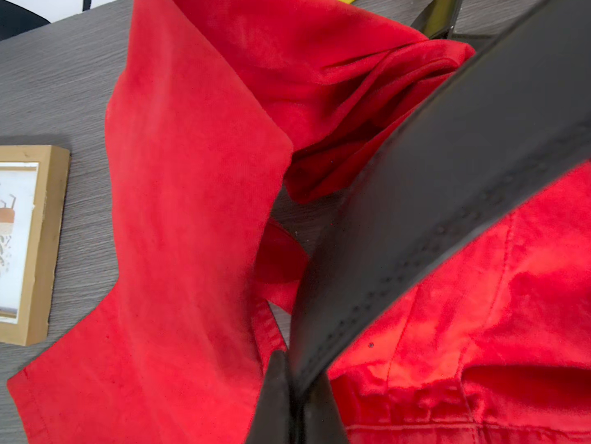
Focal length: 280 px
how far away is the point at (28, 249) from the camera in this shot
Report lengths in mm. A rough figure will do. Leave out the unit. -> 284
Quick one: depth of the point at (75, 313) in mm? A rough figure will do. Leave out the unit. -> 288
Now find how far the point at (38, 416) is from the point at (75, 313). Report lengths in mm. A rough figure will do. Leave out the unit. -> 100
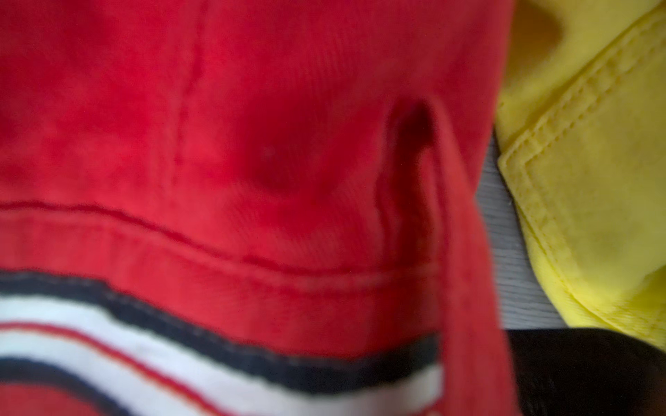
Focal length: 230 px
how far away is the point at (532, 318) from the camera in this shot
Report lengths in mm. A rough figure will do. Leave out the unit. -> 122
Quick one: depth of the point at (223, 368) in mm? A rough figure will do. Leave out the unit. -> 89
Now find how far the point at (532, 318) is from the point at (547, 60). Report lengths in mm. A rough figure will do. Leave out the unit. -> 114
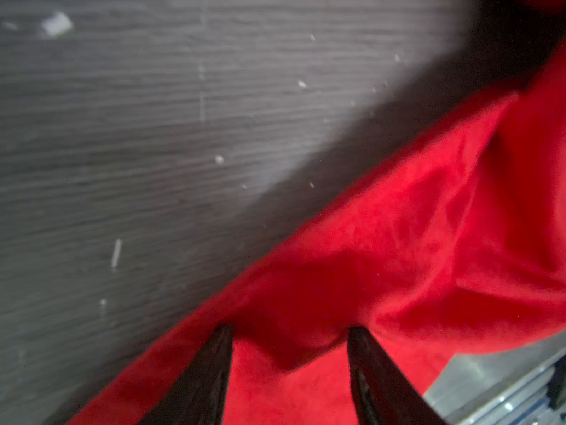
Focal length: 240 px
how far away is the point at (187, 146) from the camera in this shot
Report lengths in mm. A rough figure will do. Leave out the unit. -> 71
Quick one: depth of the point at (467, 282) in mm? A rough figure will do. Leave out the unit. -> 111
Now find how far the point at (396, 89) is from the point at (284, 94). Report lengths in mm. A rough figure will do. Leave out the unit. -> 44
